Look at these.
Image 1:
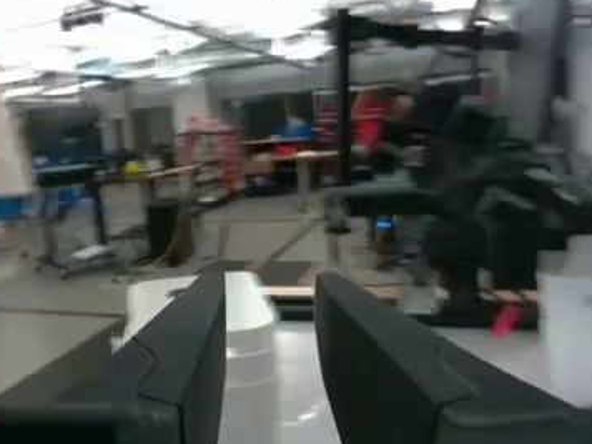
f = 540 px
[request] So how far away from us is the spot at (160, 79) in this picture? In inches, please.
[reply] 206.4
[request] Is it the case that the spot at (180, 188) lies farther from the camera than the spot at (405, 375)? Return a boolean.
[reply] true
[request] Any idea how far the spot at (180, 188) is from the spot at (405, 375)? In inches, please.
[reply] 196.8
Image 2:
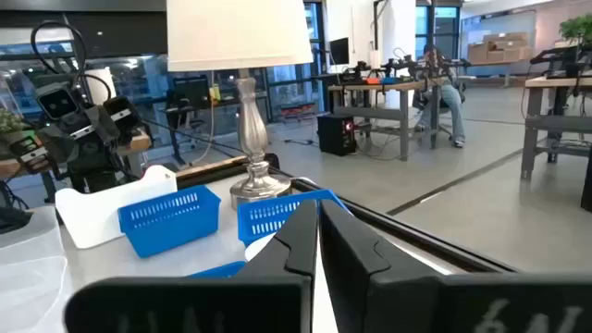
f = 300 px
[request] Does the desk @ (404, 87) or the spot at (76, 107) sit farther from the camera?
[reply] desk @ (404, 87)
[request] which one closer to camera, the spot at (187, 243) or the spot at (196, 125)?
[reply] spot at (187, 243)
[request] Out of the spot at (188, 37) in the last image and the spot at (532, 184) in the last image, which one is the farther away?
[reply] spot at (532, 184) in the last image
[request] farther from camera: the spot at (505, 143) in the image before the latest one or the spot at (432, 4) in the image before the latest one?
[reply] spot at (432, 4) in the image before the latest one
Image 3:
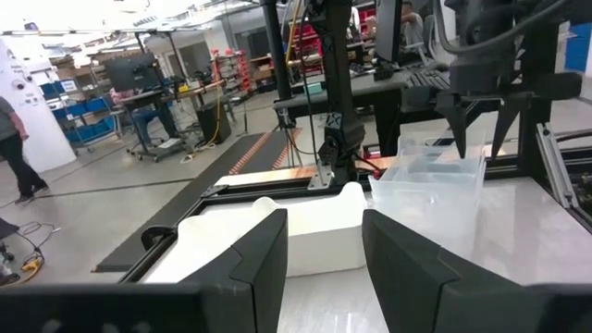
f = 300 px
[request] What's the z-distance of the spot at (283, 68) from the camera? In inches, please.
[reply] 41.1
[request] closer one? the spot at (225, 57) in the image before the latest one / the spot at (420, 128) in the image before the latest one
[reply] spot at (225, 57) in the image before the latest one
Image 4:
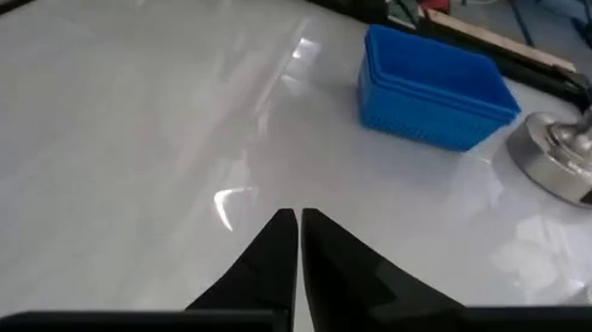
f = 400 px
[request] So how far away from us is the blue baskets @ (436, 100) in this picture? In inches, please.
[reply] 15.7
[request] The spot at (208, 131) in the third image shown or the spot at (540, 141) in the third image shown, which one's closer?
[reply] spot at (540, 141) in the third image shown
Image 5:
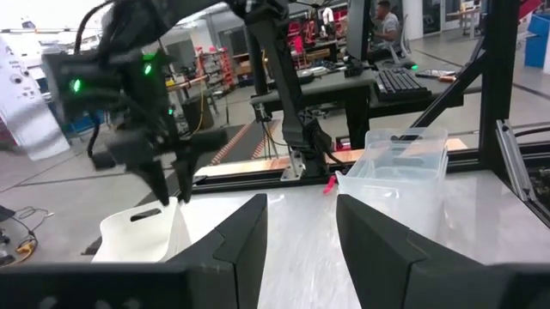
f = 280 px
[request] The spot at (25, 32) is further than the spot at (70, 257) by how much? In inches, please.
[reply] 88.2
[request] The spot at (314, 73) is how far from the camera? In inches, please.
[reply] 47.0
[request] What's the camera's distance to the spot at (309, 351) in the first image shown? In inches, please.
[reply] 27.1
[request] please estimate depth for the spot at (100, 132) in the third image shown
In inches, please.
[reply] 202.5
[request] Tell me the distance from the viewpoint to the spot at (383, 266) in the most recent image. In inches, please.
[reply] 2.7
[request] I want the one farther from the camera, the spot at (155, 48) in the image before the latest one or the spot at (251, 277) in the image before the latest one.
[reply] spot at (155, 48) in the image before the latest one
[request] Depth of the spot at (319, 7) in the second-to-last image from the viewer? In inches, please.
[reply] 25.0
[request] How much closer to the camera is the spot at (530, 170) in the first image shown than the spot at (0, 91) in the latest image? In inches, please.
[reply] 146.0
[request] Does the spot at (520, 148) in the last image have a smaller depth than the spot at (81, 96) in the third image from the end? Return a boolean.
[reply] true
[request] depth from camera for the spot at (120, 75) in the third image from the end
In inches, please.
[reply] 161.7
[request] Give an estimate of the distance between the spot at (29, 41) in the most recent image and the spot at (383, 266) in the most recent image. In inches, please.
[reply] 245.3
